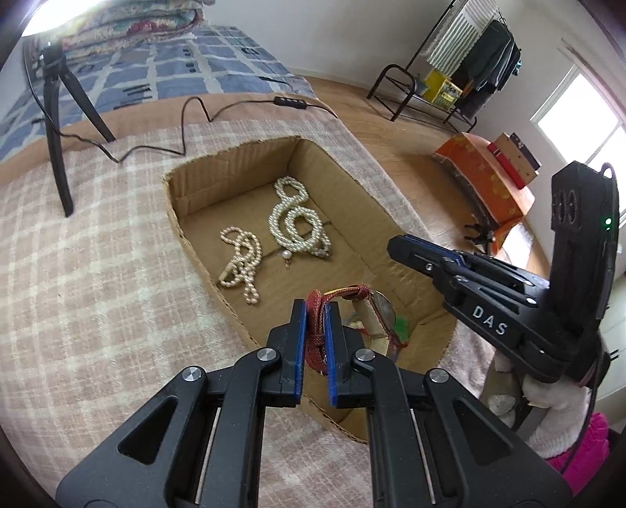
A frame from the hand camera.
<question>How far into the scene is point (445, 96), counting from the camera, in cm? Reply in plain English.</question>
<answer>Point (445, 96) has a depth from the camera of 154.8 cm.</answer>
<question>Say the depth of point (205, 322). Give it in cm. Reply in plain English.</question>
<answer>In camera coordinates, point (205, 322) has a depth of 18.0 cm.</answer>
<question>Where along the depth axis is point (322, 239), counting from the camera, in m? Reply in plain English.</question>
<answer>The range from the camera to point (322, 239) is 0.254 m.</answer>
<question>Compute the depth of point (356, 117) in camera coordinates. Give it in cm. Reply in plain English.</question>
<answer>Point (356, 117) has a depth from the camera of 129.9 cm.</answer>
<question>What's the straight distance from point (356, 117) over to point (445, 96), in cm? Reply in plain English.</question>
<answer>In the real scene, point (356, 117) and point (445, 96) are separated by 104.1 cm, point to point.</answer>
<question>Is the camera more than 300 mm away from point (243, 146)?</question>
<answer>No.</answer>
